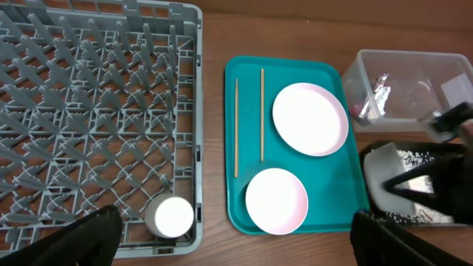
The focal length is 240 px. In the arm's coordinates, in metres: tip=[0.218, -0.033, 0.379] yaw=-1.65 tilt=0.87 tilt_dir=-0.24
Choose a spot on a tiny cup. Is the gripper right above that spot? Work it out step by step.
Tiny cup: pixel (171, 216)
Spot straight below the gripper: (200, 229)
Error right in the picture ≈ -0.042 m
Error up in the picture ≈ 0.016 m
Picture right, in the arm's axes = (cos(yaw), sin(yaw)) = (cos(-1.65), sin(-1.65)) = (-0.079, -0.997)
Picture up, in the arm's axes = (-sin(yaw), cos(yaw)) = (0.997, -0.079)
Move = error right * picture right + error up * picture up = -0.042 * (-0.079, -0.997) + 0.016 * (0.997, -0.079) = (0.019, 0.041) m
Goal = tip + move = (0.218, -0.033) + (0.019, 0.041) = (0.237, 0.008) m
Length of the move = sqrt(0.019^2 + 0.041^2) = 0.045 m
Lined up (within 0.02 m)? 0.045 >= 0.02, so no
